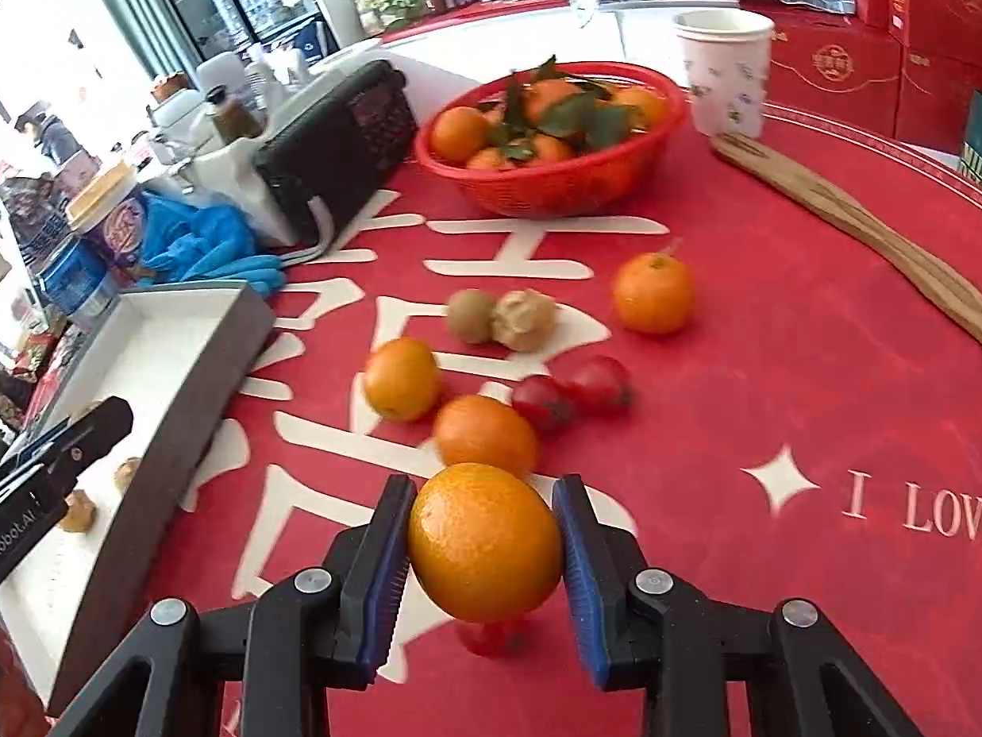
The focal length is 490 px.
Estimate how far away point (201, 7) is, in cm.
164.2
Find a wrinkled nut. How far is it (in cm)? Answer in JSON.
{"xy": [524, 318], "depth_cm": 20.7}
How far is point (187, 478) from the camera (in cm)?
23.2
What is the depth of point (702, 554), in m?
0.15
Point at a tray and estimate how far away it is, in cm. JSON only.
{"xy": [163, 317], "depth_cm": 35.5}
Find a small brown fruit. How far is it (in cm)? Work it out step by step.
Pixel: (470, 314)
Endpoints: (467, 345), (472, 288)
Span in the image = sqrt((472 - 467)^2 + (345 - 288)^2) = 57 px
Real span: about 2.7 cm
Depth = focal length * real span / span in the image = 490 * 2.7 / 57 = 23.2 cm
